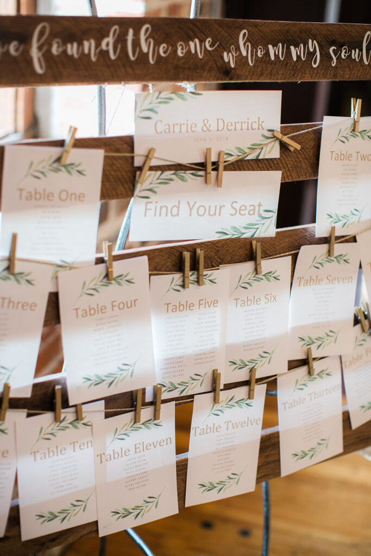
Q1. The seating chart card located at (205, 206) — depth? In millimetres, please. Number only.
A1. 918

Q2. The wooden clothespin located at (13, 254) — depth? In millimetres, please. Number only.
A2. 821

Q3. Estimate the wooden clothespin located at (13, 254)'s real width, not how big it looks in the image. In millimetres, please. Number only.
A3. 7

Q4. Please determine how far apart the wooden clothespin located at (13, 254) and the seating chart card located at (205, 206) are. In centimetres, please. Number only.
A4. 24.6

